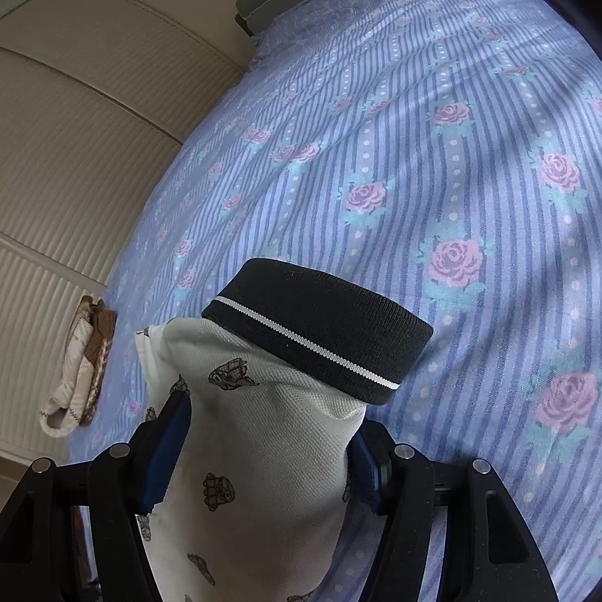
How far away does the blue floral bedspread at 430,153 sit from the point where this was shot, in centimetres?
10.3 cm.
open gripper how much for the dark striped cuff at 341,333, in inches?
1.2 in.
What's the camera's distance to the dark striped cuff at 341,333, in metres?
0.078 m.
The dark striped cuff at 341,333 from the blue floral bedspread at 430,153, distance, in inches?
4.2 in.
